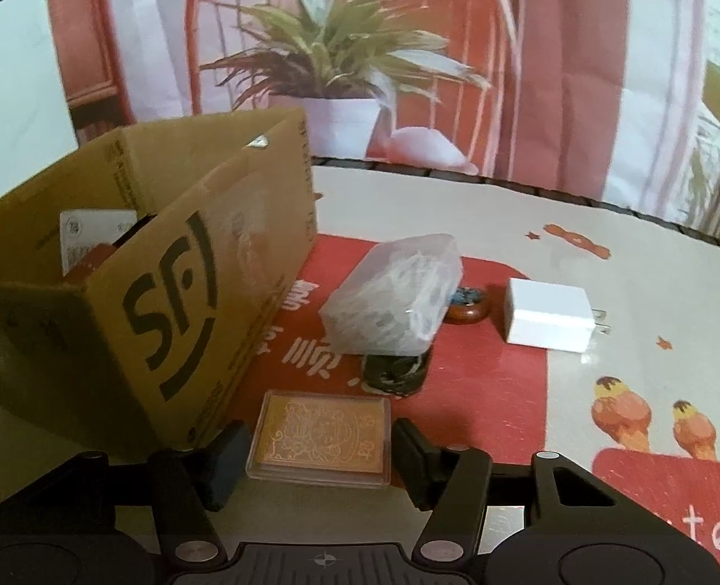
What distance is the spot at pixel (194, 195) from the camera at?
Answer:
14.0 cm.
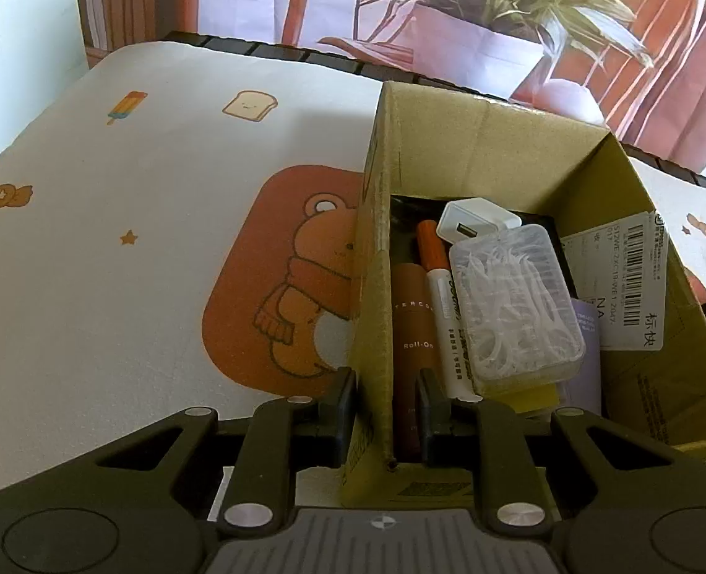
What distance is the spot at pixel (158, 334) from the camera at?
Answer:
24.4 cm.
